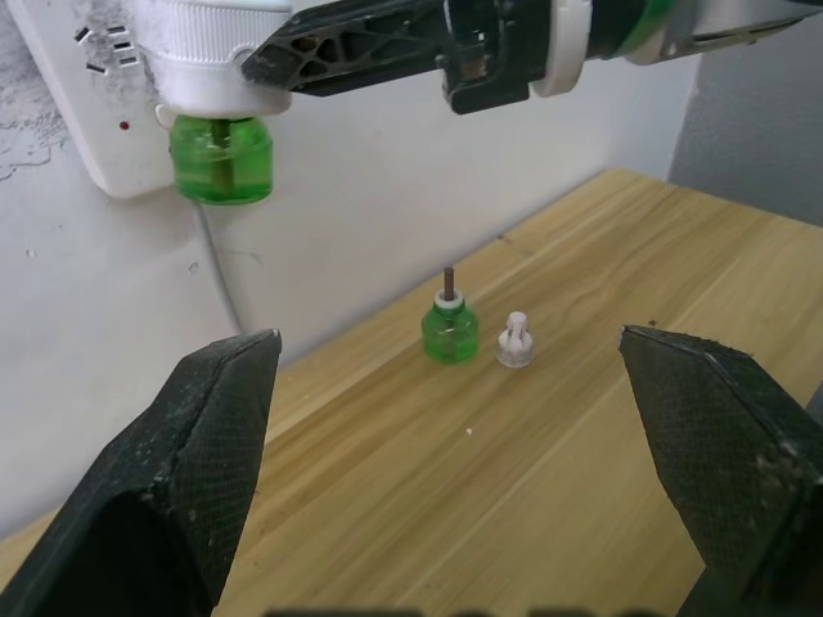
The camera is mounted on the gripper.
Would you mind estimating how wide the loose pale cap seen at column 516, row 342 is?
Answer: 1 in
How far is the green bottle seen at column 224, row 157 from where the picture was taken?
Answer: 8 in
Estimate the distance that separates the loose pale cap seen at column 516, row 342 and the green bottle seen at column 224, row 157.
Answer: 10 in
